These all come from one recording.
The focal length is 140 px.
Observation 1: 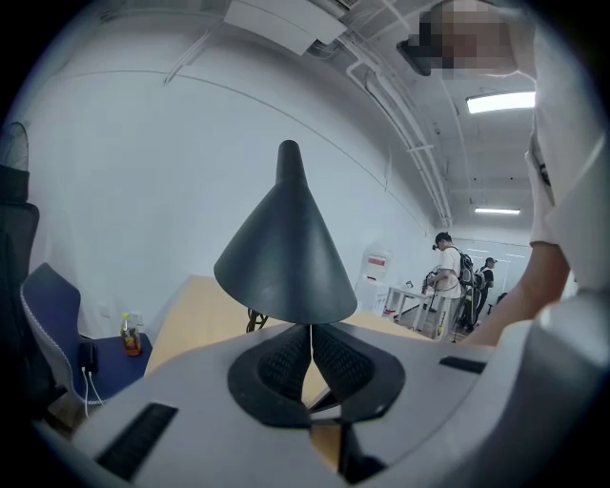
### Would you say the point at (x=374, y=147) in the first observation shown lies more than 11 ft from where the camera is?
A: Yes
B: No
B

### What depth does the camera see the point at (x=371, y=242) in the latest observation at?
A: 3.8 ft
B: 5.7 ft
B

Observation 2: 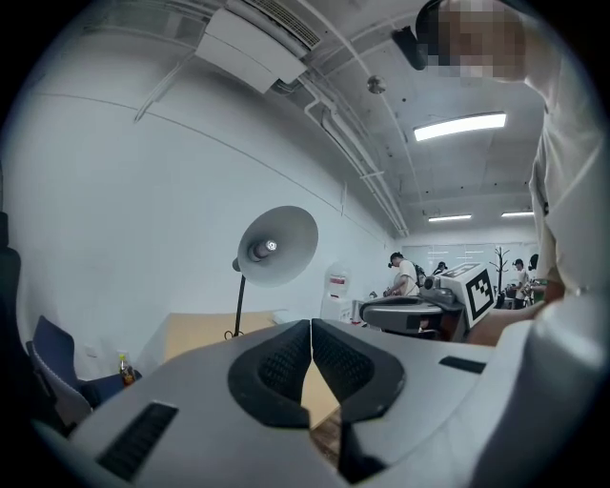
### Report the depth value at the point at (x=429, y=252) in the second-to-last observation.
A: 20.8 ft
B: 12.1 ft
B

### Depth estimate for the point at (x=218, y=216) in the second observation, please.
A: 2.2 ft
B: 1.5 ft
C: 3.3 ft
C

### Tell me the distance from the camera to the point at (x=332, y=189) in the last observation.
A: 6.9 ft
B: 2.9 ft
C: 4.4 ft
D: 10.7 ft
A

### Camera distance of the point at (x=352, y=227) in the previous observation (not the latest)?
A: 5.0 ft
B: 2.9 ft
A

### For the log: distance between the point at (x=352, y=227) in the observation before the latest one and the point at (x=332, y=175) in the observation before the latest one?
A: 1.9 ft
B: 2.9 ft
A

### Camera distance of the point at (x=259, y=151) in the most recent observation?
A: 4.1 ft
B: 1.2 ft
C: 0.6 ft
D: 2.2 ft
A

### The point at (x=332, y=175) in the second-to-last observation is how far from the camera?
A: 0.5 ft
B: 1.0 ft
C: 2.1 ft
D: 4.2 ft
D

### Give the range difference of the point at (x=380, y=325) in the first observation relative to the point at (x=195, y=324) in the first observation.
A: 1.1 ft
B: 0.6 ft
A

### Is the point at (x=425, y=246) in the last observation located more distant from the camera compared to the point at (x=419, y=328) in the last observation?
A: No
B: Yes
B

